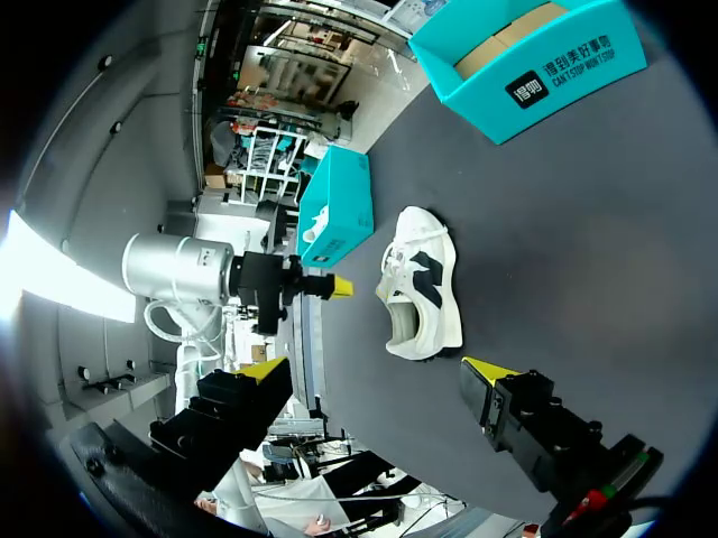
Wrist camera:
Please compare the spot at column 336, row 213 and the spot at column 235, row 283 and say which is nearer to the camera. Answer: spot at column 235, row 283
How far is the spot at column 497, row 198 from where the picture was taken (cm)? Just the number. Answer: 32.7
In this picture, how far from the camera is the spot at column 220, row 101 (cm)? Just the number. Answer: 200.9
